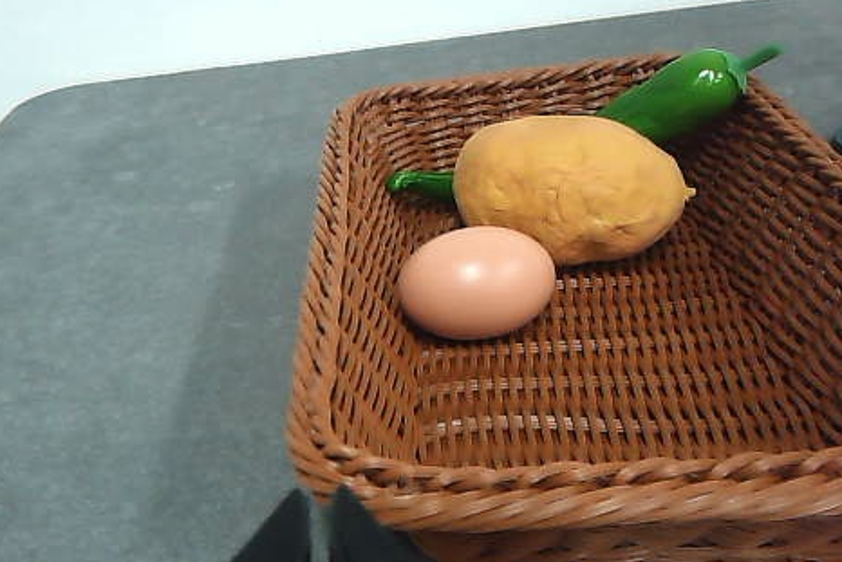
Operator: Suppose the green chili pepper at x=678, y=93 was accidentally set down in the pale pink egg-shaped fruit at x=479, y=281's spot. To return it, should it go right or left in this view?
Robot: right
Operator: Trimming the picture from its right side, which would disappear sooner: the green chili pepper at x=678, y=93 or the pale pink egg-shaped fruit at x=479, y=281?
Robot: the green chili pepper
